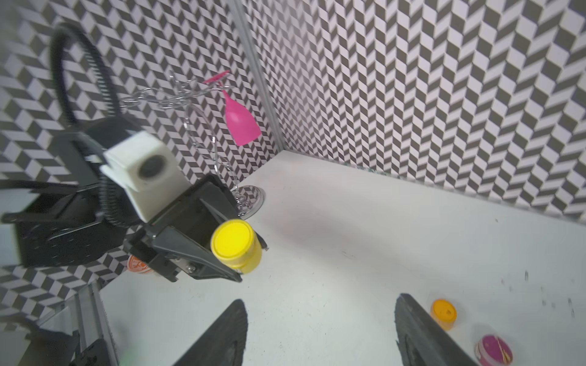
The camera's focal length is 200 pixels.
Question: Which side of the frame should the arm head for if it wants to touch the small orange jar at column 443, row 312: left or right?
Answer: right

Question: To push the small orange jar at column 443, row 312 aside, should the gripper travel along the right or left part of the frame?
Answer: right

